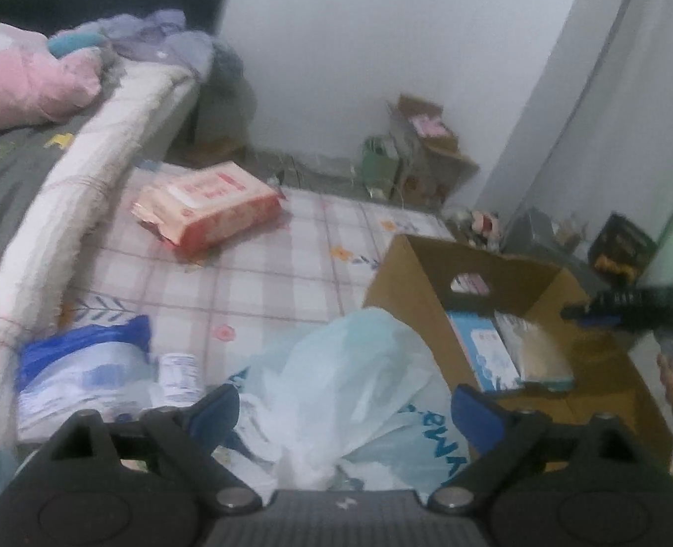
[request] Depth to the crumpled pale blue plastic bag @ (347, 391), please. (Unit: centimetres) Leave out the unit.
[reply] 21.1
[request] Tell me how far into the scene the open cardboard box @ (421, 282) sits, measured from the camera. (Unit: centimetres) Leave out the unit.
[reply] 32.1
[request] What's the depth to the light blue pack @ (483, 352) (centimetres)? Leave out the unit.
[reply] 41.1
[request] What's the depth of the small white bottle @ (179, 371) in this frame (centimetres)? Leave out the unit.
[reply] 25.6
